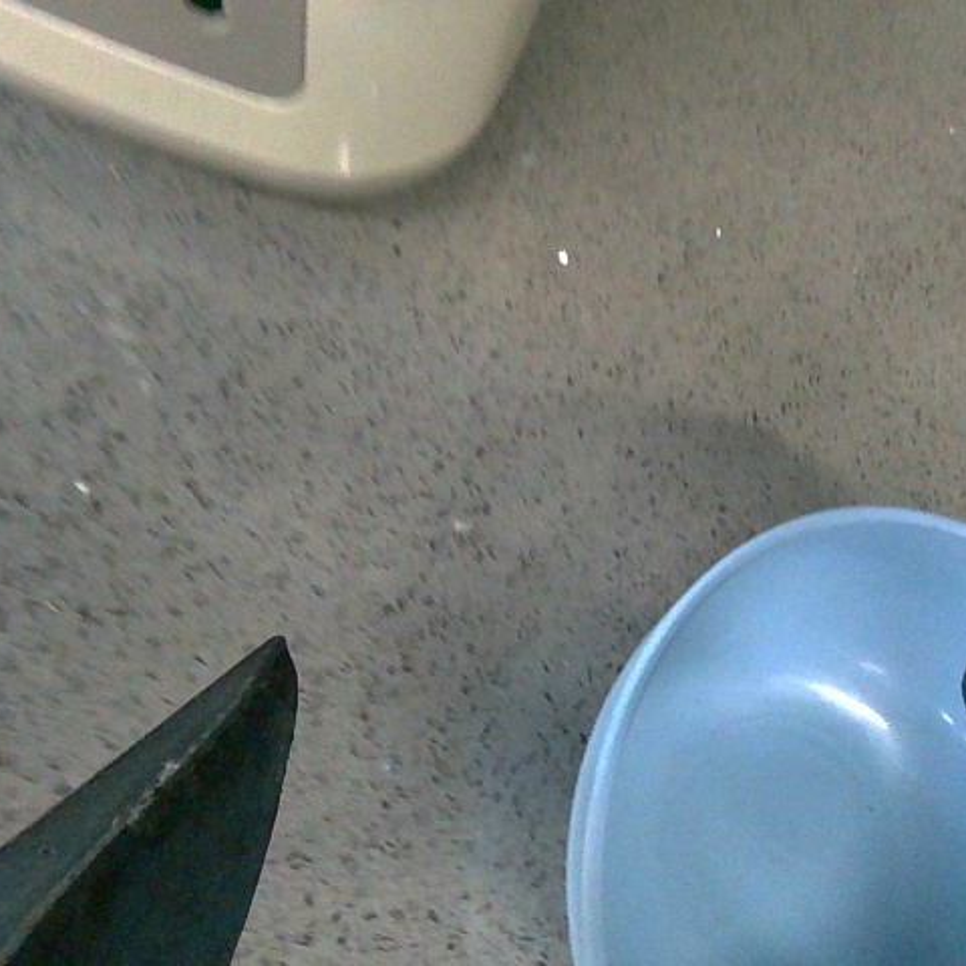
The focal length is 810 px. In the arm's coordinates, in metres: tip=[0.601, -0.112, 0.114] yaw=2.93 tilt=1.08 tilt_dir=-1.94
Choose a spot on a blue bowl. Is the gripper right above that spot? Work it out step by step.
Blue bowl: pixel (785, 806)
Where the gripper would land: (469, 783)
Error right in the image: about 0.071 m
Error up in the image: about -0.001 m
Image right, in the arm's axes = (cos(yaw), sin(yaw)) = (cos(2.93), sin(2.93)) = (-0.978, 0.210)
Image up, in the arm's axes = (-sin(yaw), cos(yaw)) = (-0.210, -0.978)
Move = error right * image right + error up * image up = 0.071 * (-0.978, 0.210) + (-0.001) * (-0.210, -0.978) = (-0.069, 0.016) m
Target = tip + move = (0.601, -0.112) + (-0.069, 0.016) = (0.532, -0.096) m
Distance to move = sqrt((-0.069)^2 + 0.016^2) = 0.071 m
Lined up (within 0.02 m)? 0.071 >= 0.02, so no
